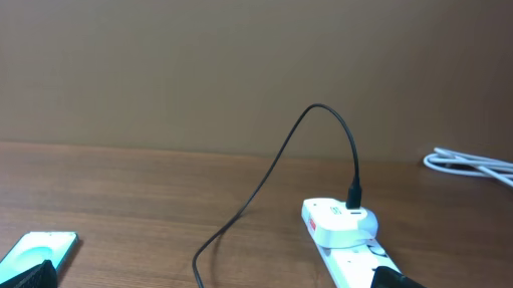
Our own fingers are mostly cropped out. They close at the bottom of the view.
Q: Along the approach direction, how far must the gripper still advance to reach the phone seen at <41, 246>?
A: about 23.1 cm
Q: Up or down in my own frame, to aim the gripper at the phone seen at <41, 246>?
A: down
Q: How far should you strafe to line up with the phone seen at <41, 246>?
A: left: 20.3 cm
